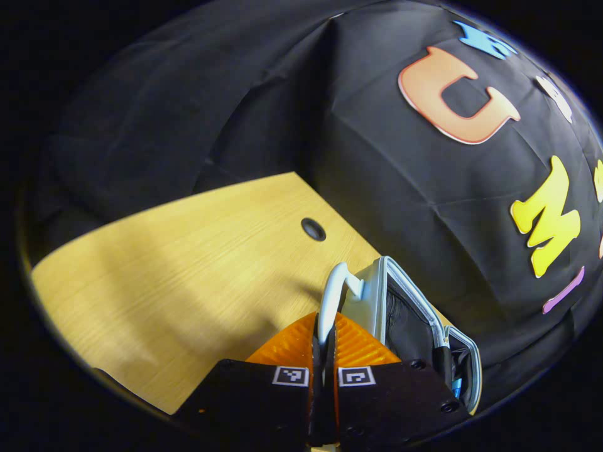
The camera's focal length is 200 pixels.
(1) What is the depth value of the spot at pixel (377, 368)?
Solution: I'd estimate 5.7 cm.
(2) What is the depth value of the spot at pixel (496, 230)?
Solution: I'd estimate 29.6 cm.
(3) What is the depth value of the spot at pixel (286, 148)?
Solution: I'd estimate 43.7 cm.
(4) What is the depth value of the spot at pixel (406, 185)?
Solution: I'd estimate 36.1 cm.
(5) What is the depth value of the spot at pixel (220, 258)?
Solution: I'd estimate 18.4 cm.
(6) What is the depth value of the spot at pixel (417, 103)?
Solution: I'd estimate 28.4 cm.
